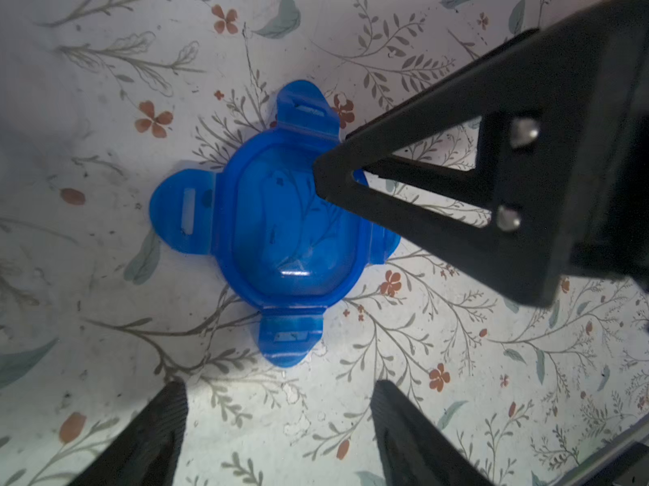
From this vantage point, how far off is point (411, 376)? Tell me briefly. The scene depth at point (411, 376) is 171 mm.
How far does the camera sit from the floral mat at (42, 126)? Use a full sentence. The floral mat at (42, 126) has a depth from the camera of 83 mm.
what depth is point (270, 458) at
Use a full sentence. The distance between the camera and point (270, 458) comes out to 129 mm.
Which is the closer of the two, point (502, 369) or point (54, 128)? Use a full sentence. Of point (54, 128) and point (502, 369), the one nearer the lens is point (54, 128).
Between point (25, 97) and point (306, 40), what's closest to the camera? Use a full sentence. Of point (25, 97) and point (306, 40), the shallower in depth is point (25, 97).
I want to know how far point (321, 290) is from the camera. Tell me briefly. The scene depth at point (321, 290) is 131 mm.
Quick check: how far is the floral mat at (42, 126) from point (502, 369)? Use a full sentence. The distance separating the floral mat at (42, 126) and point (502, 369) is roughly 285 mm.
